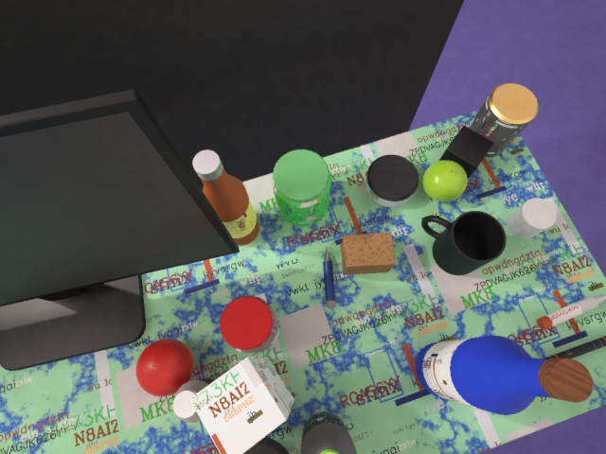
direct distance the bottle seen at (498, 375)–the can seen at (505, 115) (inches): 15.6
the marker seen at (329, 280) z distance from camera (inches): 23.6
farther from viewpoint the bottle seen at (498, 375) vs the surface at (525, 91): surface at (525, 91)
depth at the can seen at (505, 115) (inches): 22.8
